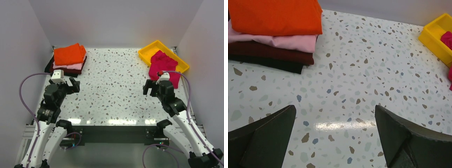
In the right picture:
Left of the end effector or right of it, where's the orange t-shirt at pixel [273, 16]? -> left
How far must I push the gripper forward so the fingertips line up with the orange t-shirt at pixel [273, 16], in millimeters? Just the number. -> 288
